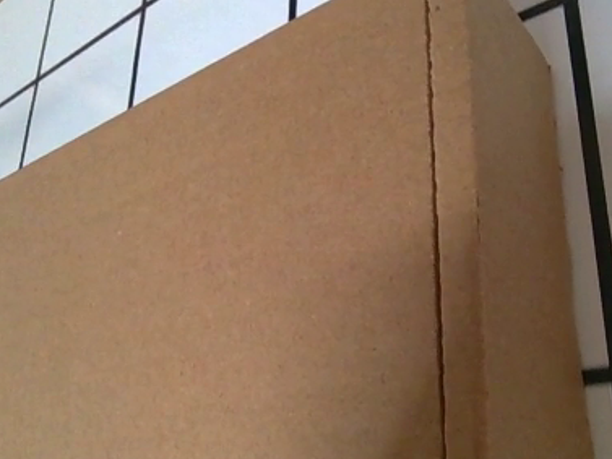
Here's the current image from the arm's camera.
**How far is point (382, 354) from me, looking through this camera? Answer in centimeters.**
11.6cm

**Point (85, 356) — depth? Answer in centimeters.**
17.7cm

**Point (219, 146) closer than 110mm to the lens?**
nope

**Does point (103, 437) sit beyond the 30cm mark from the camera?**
nope

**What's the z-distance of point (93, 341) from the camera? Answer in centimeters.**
17.6cm

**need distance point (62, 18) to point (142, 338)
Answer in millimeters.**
291mm

